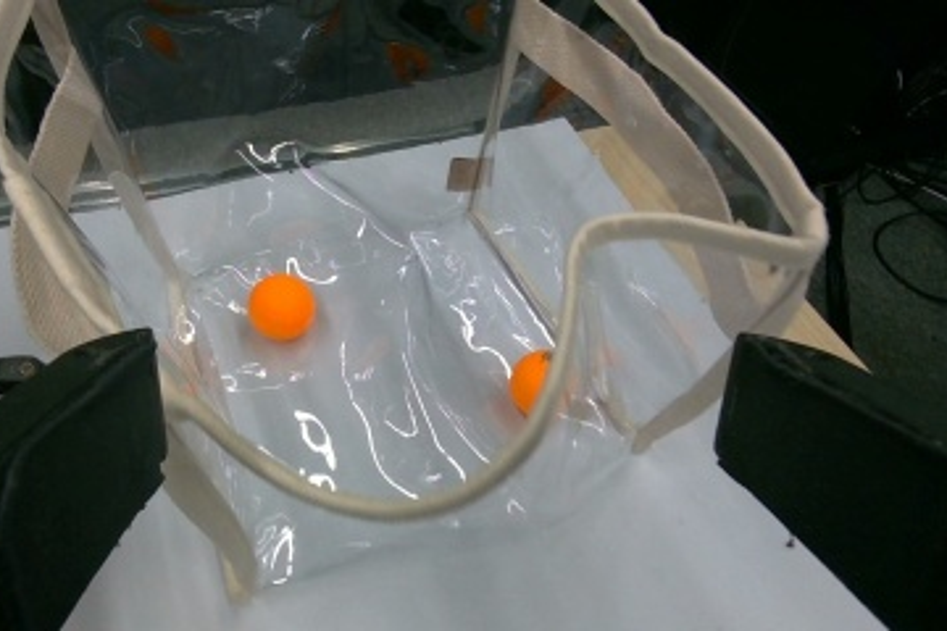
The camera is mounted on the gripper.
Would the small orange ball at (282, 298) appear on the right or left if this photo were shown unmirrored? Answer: Left
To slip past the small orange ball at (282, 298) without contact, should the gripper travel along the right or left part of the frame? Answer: Right
